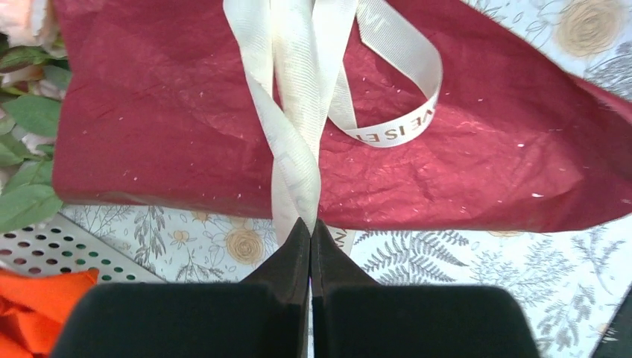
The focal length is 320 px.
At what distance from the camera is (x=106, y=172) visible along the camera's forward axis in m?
0.210

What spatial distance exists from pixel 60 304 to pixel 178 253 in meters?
0.104

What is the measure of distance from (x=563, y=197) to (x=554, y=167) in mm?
24

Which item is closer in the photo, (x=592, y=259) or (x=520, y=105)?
(x=520, y=105)

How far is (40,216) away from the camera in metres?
0.263

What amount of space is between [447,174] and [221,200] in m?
0.152

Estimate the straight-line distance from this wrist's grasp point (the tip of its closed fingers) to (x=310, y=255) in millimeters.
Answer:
47

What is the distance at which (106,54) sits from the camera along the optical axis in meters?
0.184

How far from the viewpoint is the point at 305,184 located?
12.8cm

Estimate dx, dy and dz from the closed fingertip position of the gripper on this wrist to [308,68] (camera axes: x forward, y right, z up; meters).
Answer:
(0.005, -0.002, 0.073)

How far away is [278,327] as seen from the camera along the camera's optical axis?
4.5cm

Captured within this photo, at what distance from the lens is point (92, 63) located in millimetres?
185

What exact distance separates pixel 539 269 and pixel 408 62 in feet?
0.708

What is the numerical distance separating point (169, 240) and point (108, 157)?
0.148 m

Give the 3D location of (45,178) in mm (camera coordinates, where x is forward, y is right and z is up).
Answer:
(265, -227, 3)

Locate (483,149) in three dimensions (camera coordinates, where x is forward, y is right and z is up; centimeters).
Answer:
(20.6, 10.7, 2.1)

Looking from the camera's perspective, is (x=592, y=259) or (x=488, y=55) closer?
(x=488, y=55)

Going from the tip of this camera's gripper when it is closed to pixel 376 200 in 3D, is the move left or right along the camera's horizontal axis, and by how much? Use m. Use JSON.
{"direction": "right", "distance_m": 0.042}

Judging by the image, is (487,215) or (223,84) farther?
(487,215)

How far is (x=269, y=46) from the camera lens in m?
0.150

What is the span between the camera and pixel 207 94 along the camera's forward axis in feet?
0.639

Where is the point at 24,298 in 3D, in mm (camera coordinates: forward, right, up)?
(247, -228, -91)

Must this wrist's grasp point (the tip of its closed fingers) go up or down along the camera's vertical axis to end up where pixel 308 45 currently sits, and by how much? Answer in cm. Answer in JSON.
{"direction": "up", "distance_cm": 8.5}

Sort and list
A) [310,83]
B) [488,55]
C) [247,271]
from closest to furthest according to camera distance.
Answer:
[310,83] < [488,55] < [247,271]

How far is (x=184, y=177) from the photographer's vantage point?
20.8 centimetres

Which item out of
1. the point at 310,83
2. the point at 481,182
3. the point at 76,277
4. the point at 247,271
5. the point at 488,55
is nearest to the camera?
the point at 310,83

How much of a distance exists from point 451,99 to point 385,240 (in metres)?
0.141
